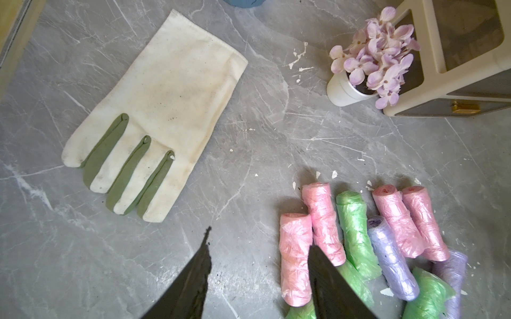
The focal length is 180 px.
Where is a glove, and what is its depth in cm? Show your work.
Location: (137, 144)
Opposite edges: (107, 192), (210, 34)
Apparent size = sqrt((210 - 107)**2 + (192 - 34)**2) = 189 px
Physical size ~ 24.4 cm
Distance from the camera = focal length * physical size / apparent size = 180 * 24.4 / 189 = 23.2 cm
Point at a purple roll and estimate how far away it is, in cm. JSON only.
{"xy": [402, 281], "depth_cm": 25.3}
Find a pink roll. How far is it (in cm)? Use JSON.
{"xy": [387, 197], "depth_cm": 26.8}
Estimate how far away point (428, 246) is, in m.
0.263
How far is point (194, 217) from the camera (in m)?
0.237
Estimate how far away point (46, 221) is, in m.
0.204
